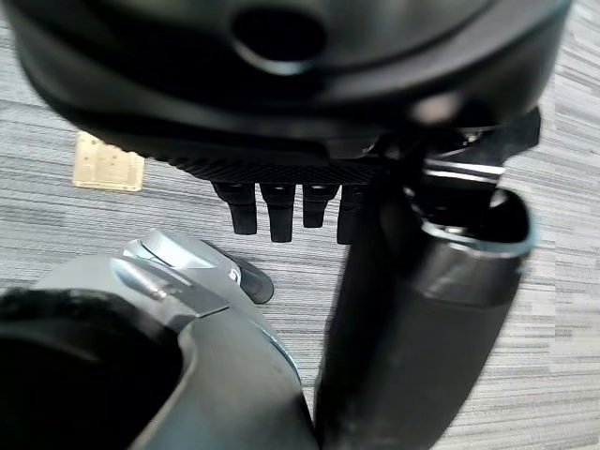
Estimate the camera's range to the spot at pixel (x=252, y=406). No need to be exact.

9 cm

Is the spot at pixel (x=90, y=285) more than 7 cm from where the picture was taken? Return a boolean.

True

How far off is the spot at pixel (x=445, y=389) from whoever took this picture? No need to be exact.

6 cm

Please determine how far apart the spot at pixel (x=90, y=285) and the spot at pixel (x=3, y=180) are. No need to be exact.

60 cm

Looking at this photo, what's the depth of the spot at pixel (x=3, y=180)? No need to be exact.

50 cm

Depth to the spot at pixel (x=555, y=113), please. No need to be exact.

85 cm

